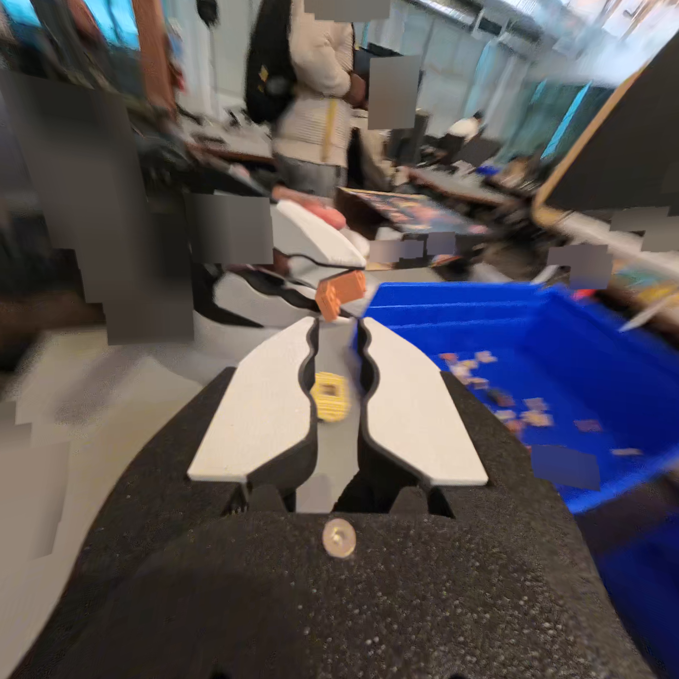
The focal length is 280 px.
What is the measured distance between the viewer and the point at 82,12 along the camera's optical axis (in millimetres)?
1648

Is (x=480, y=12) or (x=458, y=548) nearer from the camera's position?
(x=458, y=548)

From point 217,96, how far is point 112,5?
1.434 m

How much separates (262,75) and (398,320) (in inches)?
50.54

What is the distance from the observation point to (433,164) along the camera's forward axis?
2.968m

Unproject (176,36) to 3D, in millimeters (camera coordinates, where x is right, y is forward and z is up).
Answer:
(-1214, 2118, 2255)

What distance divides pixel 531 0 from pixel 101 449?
23.902 feet

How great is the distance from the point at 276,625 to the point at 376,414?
48 mm

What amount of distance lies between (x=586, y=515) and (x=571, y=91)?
7.375 metres

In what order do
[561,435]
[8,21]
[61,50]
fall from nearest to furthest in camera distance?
[561,435] → [61,50] → [8,21]

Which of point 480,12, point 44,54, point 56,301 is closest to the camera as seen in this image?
point 56,301

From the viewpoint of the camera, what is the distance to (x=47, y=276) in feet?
0.434

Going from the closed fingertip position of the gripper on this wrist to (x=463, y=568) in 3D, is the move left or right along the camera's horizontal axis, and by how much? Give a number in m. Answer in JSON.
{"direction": "right", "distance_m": 0.021}

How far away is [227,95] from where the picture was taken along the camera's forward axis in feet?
15.893

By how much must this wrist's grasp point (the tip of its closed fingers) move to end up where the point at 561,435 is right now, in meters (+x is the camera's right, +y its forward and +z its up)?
(0.247, 0.171, -0.115)

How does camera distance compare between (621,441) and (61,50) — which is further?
(61,50)

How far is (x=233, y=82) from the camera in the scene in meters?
4.793

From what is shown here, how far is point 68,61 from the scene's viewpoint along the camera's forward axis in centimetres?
129.8

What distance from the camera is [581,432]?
32.7cm

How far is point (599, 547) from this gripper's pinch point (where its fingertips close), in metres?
0.291

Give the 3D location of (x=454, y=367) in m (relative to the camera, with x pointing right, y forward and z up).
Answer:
(0.145, 0.359, -0.035)

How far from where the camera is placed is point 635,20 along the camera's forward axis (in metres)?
4.042

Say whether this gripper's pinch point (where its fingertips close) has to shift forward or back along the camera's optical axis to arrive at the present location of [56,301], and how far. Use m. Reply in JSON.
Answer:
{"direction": "forward", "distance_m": 0.127}

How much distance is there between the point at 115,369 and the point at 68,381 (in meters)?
0.032

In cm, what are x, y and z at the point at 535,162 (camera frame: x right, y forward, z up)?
(245.9, 357.2, 221.5)

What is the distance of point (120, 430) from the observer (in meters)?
0.217

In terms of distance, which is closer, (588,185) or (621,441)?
(621,441)
